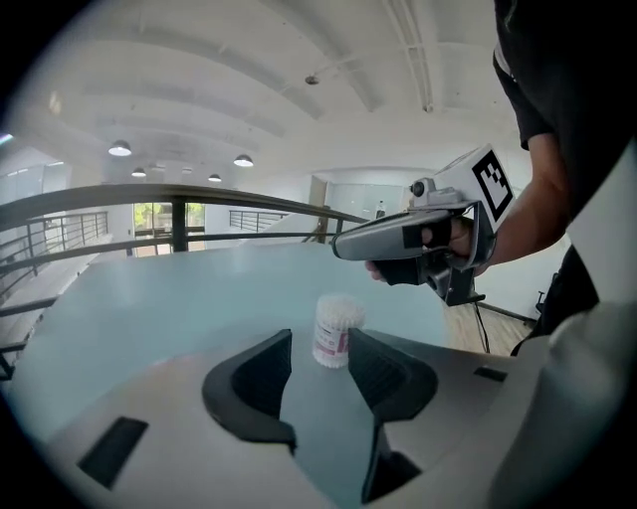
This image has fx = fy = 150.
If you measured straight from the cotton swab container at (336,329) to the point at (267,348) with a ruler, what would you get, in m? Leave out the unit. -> 0.094
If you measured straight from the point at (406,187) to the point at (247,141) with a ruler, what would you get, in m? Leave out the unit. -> 5.165
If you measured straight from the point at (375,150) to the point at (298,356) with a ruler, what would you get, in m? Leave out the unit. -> 3.571
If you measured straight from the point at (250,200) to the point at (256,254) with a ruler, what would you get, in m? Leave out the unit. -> 0.334
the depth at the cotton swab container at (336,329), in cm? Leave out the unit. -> 14.7
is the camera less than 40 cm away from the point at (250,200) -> no
